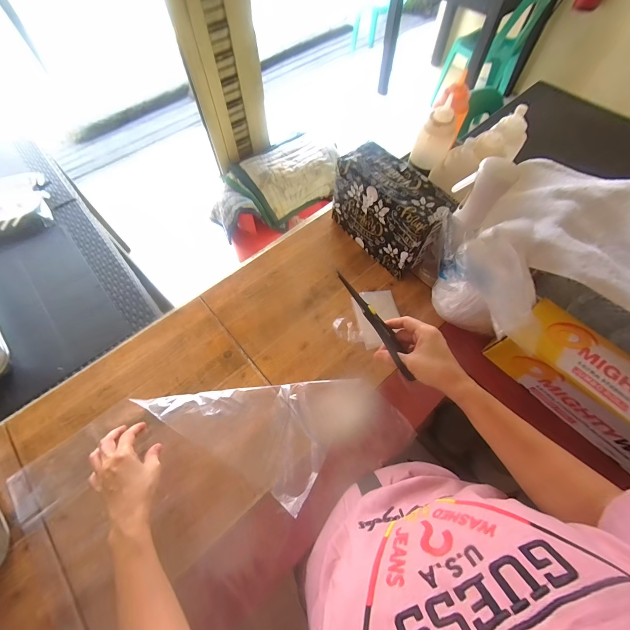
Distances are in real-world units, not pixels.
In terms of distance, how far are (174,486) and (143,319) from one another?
408 mm

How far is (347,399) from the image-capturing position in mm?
549

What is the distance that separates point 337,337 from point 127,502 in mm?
416

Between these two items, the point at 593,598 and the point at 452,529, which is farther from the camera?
the point at 452,529

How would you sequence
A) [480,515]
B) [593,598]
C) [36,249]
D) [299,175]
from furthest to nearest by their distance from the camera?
[299,175], [36,249], [480,515], [593,598]

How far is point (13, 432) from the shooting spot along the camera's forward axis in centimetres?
52.0

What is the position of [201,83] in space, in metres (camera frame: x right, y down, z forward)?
(-0.361, -0.733, 0.940)

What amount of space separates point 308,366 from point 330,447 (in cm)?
15.3

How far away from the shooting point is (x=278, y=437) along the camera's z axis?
0.519m

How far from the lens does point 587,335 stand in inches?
19.75

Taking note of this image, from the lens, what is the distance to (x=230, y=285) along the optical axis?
25.92 inches

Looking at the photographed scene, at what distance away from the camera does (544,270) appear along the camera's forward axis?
1.748 ft

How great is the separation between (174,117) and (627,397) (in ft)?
9.643

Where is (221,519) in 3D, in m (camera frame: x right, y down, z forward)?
(-0.148, 0.325, 0.470)

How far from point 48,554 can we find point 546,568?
0.640 metres

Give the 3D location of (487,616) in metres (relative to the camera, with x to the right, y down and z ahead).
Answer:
(0.105, 0.184, 0.181)

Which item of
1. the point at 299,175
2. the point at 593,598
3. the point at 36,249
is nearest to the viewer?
the point at 593,598

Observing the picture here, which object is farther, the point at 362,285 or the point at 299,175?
the point at 299,175

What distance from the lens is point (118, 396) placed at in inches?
21.83

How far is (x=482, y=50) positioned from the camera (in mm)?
1615

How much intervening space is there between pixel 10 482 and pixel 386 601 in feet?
2.039

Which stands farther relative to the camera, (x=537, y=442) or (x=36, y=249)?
(x=36, y=249)

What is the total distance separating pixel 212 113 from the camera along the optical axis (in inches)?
40.14
